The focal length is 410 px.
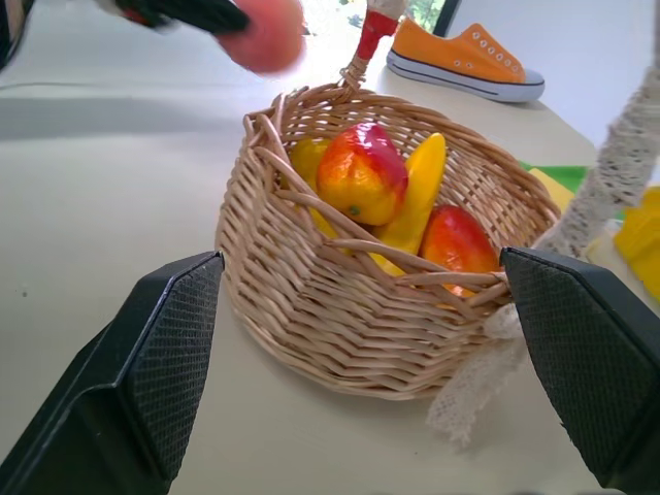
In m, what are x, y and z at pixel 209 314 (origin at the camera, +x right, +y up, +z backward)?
(-0.026, -0.015, -0.092)

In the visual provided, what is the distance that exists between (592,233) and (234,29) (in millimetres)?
256

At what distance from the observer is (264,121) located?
0.206 metres

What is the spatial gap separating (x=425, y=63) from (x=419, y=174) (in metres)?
0.459

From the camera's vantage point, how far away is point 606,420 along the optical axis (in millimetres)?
65

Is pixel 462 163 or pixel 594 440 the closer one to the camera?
pixel 594 440

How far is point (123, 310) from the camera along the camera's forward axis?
6.6cm

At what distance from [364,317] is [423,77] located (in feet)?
1.956

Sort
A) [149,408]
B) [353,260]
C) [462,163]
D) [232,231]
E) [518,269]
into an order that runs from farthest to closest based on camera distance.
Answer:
1. [462,163]
2. [232,231]
3. [353,260]
4. [518,269]
5. [149,408]

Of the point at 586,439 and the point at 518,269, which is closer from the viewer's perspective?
the point at 586,439

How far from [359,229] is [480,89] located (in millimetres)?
621

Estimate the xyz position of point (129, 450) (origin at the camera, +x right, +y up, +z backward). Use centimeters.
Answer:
(-2.9, -3.0, -6.0)

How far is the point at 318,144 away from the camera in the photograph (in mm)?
282

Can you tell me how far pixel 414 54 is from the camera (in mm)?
650

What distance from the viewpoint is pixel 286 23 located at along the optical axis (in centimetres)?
29.3

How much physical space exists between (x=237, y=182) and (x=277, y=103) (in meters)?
0.060

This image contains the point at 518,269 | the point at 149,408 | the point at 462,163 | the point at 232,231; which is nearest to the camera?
the point at 149,408

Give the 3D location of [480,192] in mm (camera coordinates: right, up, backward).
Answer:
(113, 40, -295)

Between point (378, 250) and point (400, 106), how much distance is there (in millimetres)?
176

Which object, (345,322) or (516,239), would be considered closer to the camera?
(345,322)

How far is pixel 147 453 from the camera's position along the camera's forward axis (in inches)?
2.47

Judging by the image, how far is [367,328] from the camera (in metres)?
0.181

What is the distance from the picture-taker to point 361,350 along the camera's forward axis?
0.628 ft
